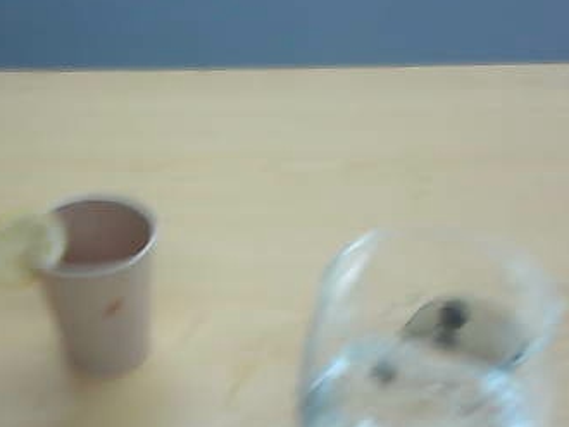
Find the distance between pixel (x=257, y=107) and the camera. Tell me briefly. About 73.9 centimetres from the camera.
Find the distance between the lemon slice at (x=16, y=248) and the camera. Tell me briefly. About 40.6 centimetres from the camera.
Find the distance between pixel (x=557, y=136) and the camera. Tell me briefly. About 70.0 centimetres from the camera.
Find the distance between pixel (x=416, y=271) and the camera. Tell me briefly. About 54.7 centimetres from the camera.
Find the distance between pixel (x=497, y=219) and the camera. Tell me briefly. About 60.3 centimetres from the camera.
